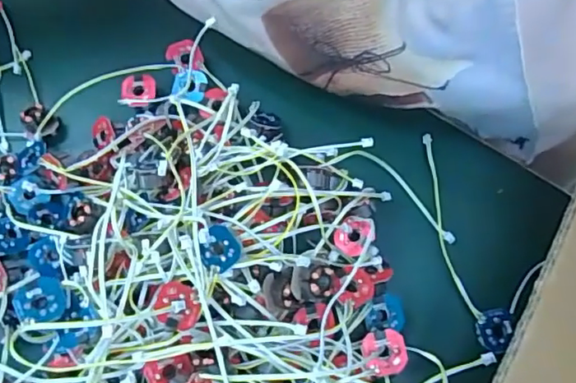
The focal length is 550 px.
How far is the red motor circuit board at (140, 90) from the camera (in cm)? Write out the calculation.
Endpoints: (120, 90), (156, 90)
Real size: about 2.1 cm
Size in pixels = 156 - 120 = 36 px
Distance from the camera = focal length * real size / size in pixels = 550 * 2.1 / 36 = 32.1 cm
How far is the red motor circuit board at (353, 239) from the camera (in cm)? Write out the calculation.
Endpoints: (331, 235), (375, 235)
Real size: about 2.2 cm
Size in pixels = 375 - 331 = 44 px
Distance from the camera = focal length * real size / size in pixels = 550 * 2.2 / 44 = 27.5 cm
